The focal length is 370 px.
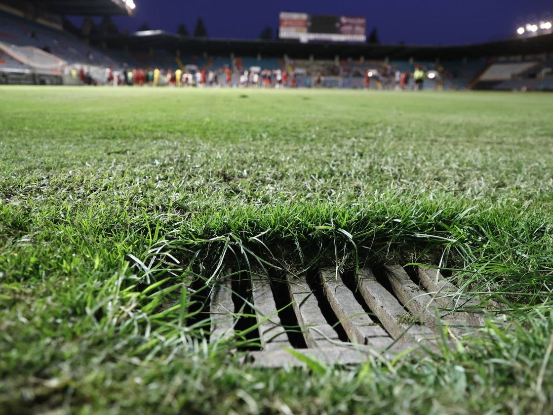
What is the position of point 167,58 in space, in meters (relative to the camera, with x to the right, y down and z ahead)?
(-15.06, -20.56, 51.30)

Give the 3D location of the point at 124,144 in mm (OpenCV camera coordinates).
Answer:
(-1453, -607, 3561)

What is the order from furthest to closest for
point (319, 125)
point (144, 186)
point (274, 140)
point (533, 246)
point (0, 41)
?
1. point (0, 41)
2. point (319, 125)
3. point (274, 140)
4. point (144, 186)
5. point (533, 246)

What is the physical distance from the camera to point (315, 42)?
51484 millimetres

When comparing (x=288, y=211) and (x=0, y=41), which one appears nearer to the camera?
(x=288, y=211)

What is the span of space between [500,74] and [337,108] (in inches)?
1815

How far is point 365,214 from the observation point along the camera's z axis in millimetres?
1740

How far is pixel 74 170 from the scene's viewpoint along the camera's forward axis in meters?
2.40

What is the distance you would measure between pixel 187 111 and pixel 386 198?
6.33 m

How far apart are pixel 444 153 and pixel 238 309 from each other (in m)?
3.06

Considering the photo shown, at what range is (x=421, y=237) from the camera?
5.68ft

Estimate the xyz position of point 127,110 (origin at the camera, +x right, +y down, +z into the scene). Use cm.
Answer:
(-299, -195, 748)

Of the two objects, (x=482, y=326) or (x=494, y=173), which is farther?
(x=494, y=173)

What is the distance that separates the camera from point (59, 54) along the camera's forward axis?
120 feet

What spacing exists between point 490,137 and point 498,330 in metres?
5.03

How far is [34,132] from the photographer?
3989 mm

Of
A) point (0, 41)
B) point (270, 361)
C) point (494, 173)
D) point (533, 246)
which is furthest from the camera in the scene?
point (0, 41)

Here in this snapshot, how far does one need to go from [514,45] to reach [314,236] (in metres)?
54.4

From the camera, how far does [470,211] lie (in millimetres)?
1903

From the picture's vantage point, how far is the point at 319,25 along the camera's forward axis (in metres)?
52.7

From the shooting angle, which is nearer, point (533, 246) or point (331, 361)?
point (331, 361)

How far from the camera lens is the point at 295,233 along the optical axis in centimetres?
163

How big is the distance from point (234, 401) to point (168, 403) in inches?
5.4
